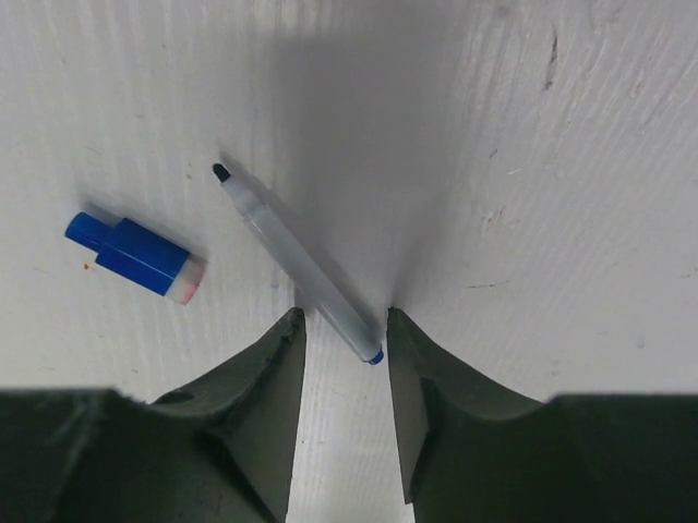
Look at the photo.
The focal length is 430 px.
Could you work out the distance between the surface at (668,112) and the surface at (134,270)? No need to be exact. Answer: 15 centimetres
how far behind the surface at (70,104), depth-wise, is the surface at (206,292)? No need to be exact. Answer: 4 centimetres
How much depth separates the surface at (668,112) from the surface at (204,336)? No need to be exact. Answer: 6 centimetres
